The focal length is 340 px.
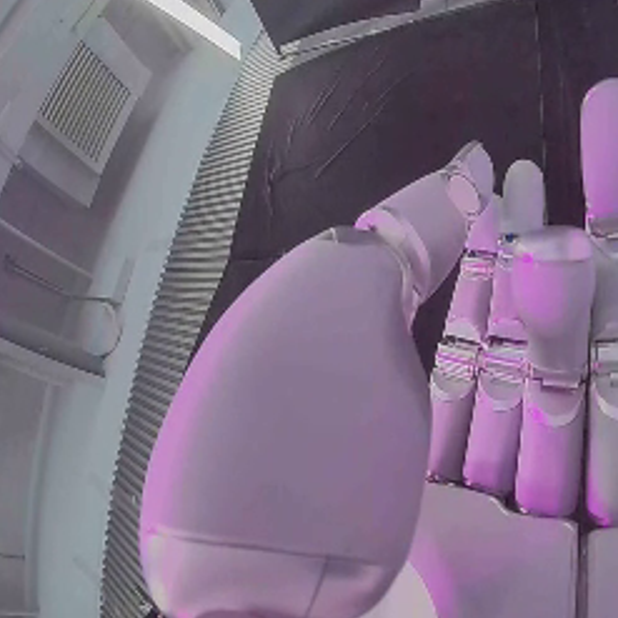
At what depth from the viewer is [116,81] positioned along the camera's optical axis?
186.9 centimetres

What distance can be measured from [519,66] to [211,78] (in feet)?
5.72

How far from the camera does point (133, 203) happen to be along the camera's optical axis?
1.87 metres

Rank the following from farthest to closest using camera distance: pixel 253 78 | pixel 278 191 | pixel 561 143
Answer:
pixel 253 78
pixel 278 191
pixel 561 143

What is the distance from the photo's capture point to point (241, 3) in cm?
211.3

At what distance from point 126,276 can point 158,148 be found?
2.082ft

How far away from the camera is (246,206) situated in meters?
1.30

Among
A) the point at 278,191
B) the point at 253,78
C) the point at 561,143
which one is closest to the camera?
the point at 561,143

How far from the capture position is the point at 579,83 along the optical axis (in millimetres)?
624

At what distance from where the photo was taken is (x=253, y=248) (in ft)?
3.92

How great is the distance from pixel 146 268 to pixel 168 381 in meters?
0.57

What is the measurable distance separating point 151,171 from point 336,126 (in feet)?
4.17

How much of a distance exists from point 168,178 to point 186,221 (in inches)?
13.77

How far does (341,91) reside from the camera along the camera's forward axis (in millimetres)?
1176

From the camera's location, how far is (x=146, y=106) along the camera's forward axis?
6.916 feet

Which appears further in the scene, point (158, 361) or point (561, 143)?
point (158, 361)

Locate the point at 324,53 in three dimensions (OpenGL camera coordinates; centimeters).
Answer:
(2.6, 88.9, -134.1)

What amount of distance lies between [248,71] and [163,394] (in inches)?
54.65

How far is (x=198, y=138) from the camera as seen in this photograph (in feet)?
5.76

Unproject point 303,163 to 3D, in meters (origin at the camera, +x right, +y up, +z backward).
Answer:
(-0.028, 0.405, -1.166)

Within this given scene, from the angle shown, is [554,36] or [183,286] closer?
[554,36]

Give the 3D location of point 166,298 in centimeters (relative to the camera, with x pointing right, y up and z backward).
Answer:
(-63.7, 3.0, -148.6)
